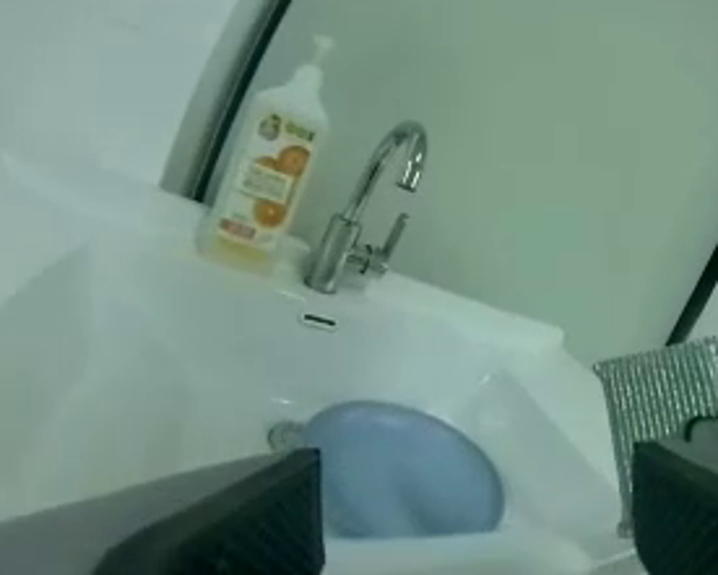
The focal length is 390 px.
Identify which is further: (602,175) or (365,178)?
(602,175)

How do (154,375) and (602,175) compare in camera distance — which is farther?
(602,175)

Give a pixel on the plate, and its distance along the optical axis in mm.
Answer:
(401, 474), 461 mm

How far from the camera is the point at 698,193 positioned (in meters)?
0.813

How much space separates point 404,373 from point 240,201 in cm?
31.6

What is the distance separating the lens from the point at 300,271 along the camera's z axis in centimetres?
57.0

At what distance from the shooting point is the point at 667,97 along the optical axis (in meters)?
0.698

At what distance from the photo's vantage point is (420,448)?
0.492 meters

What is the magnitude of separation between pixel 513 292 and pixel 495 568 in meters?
0.719

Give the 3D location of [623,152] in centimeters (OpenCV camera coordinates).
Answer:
(60.3, -31.9, 74.0)

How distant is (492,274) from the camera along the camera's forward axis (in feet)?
2.680

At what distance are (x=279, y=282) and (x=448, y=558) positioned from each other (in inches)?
15.35

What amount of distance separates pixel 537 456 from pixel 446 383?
175 mm

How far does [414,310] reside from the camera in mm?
604

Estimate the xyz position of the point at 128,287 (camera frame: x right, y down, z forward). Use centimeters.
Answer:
(-26.8, 0.3, 45.4)

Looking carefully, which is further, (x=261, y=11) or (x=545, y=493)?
(x=261, y=11)

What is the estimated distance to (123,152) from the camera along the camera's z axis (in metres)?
0.512

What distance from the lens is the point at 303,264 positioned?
0.577 metres
